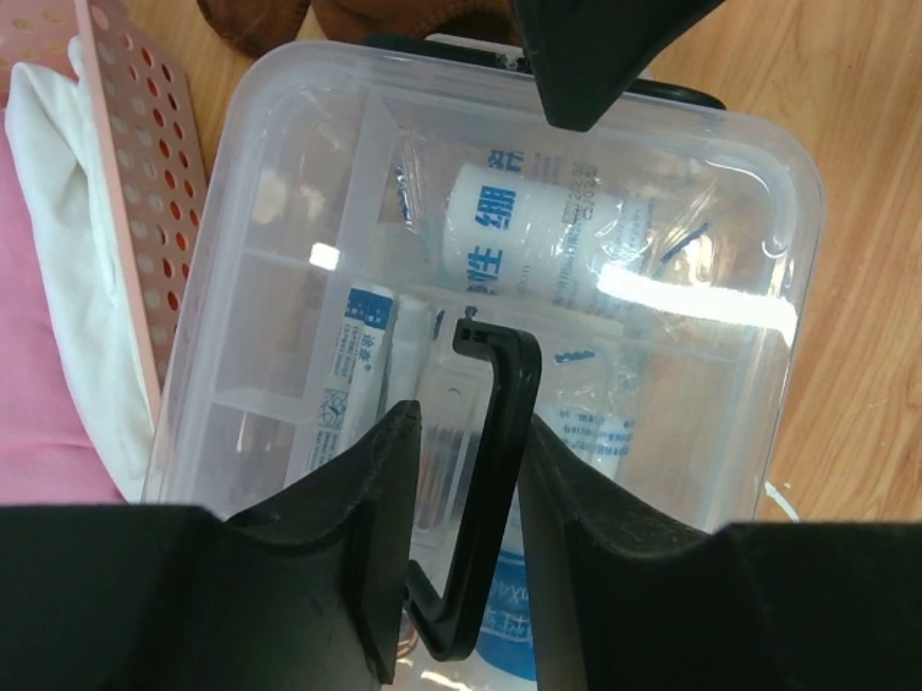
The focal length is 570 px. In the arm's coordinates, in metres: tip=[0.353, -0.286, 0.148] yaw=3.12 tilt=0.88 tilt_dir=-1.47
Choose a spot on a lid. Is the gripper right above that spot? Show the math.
Lid: pixel (398, 195)
Going straight down, the gripper lands at: (469, 418)
Gap right in the picture ≈ -0.022 m
Gap up in the picture ≈ 0.062 m
Picture right, in the arm's axes = (cos(yaw), sin(yaw)) = (cos(3.12), sin(3.12)) = (-1.000, 0.022)
Picture up, in the arm's axes = (-sin(yaw), cos(yaw)) = (-0.022, -1.000)
Move = gap right · picture right + gap up · picture up = -0.022 · (-1.000, 0.022) + 0.062 · (-0.022, -1.000) = (0.021, -0.062) m
New position = tip + move = (0.353, -0.286) + (0.021, -0.062) = (0.374, -0.348) m
Distance to move = √(0.021² + (-0.062)²) = 0.065 m
Lined up (within 0.02 m)? 0.065 ≥ 0.02, so no
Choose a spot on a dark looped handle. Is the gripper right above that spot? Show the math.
Dark looped handle: pixel (447, 622)
Going straight down, the gripper lands at: (469, 418)
Gap right in the picture ≈ 0.002 m
Gap up in the picture ≈ -0.039 m
Picture right, in the arm's axes = (cos(yaw), sin(yaw)) = (cos(3.12), sin(3.12)) = (-1.000, 0.022)
Picture up, in the arm's axes = (-sin(yaw), cos(yaw)) = (-0.022, -1.000)
Move = gap right · picture right + gap up · picture up = 0.002 · (-1.000, 0.022) + (-0.039) · (-0.022, -1.000) = (-0.001, 0.039) m
New position = tip + move = (0.353, -0.286) + (-0.001, 0.039) = (0.352, -0.247) m
Distance to move = √((-0.001)² + 0.039²) = 0.039 m
Lined up (within 0.02 m)? 0.039 ≥ 0.02, so no
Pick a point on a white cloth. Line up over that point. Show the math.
White cloth: pixel (49, 108)
Going straight down, the gripper lands at: (469, 418)
Gap right in the picture ≈ -0.176 m
Gap up in the picture ≈ 0.109 m
Picture right, in the arm's axes = (cos(yaw), sin(yaw)) = (cos(3.12), sin(3.12)) = (-1.000, 0.022)
Picture up, in the arm's axes = (-sin(yaw), cos(yaw)) = (-0.022, -1.000)
Move = gap right · picture right + gap up · picture up = -0.176 · (-1.000, 0.022) + 0.109 · (-0.022, -1.000) = (0.174, -0.113) m
New position = tip + move = (0.353, -0.286) + (0.174, -0.113) = (0.527, -0.399) m
Distance to move = √(0.174² + (-0.113)²) = 0.207 m
Lined up to begin with (within 0.02 m)? 0.207 ≥ 0.02, so no
